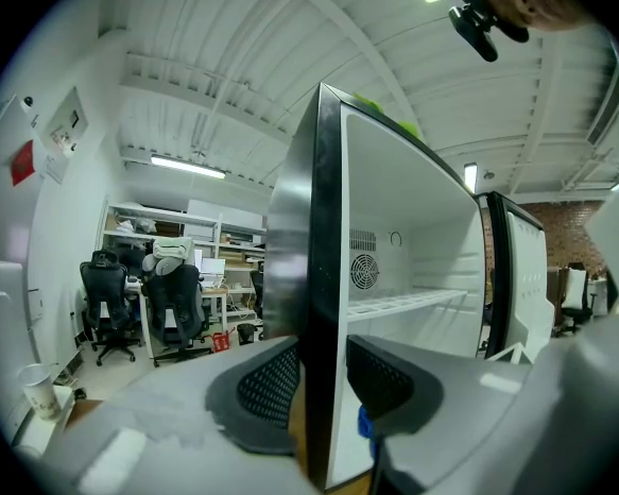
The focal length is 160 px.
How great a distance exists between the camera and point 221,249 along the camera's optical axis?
288.3 centimetres

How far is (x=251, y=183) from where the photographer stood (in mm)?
3374

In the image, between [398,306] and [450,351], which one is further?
[450,351]

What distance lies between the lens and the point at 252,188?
342.1 centimetres

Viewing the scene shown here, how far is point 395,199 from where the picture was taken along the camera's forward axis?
0.768 feet

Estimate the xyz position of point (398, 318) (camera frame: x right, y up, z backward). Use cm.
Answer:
(25.1, -19.9, -39.0)

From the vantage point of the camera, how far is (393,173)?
0.20 metres

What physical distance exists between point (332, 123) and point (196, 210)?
4.29m

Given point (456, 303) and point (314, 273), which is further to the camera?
point (456, 303)

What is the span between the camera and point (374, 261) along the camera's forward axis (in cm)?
36.8

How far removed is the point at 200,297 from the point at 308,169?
5.396 ft

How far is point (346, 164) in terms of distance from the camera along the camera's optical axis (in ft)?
0.37

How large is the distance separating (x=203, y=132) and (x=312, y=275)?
2.97 meters

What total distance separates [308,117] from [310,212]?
0.09 meters

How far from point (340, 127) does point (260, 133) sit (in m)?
2.35

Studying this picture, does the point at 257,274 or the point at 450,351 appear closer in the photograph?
the point at 450,351

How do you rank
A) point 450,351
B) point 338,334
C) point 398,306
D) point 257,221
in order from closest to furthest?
point 338,334 → point 398,306 → point 450,351 → point 257,221

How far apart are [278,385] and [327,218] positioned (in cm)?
10.3

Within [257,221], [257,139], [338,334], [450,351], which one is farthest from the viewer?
[257,221]

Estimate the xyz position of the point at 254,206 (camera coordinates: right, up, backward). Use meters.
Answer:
(-1.367, 1.015, -3.836)

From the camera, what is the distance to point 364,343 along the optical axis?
0.08 meters

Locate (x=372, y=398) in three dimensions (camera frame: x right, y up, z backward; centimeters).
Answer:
(3.3, -8.3, -6.3)

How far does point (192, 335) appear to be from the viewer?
1.15 meters
